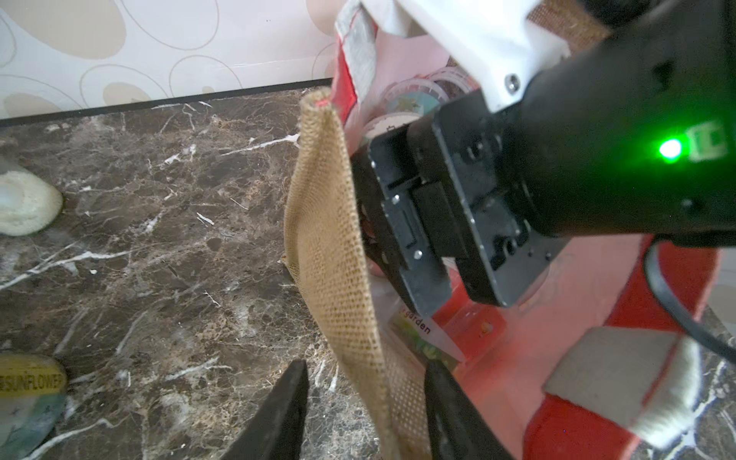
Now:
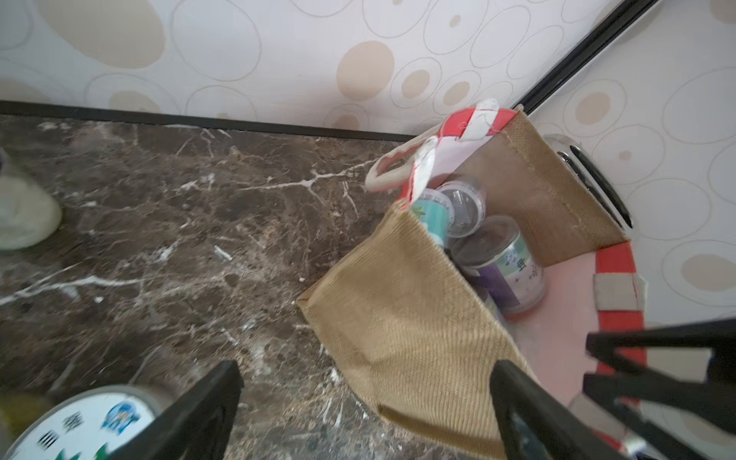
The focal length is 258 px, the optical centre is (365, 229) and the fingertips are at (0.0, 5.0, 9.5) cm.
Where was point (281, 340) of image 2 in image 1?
[267, 300]
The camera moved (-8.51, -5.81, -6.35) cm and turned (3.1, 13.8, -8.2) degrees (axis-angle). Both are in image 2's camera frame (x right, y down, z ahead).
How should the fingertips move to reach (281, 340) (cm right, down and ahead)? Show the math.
Match in image 1: (267, 300)
Lens distortion: small
Corrected for the turn = (267, 300) rotated by (-3.1, -13.8, 8.2) degrees = (172, 305)
Shift in x = 172 - 281 = -109 px
Pixels from centre = 172 - 365 = -193 px
Depth = (focal length · move right - pixels from centre · move ahead) / shift = (258 · (-8.51) - (-193) · (-6.35)) / (-109) = (-2195.58 - 1225.55) / (-109) = -3421.13 / (-109) = 31.4 cm
Right of the camera ≈ -10.2 cm
Down from the camera ≈ 12.7 cm
From the fingertips = (right, down, depth) - fingertips = (-10.2, 12.7, 31.4) - (0.0, 5.0, 9.5) = (-10.2, 7.7, 21.9) cm
Is that point where the fingertips would close? no
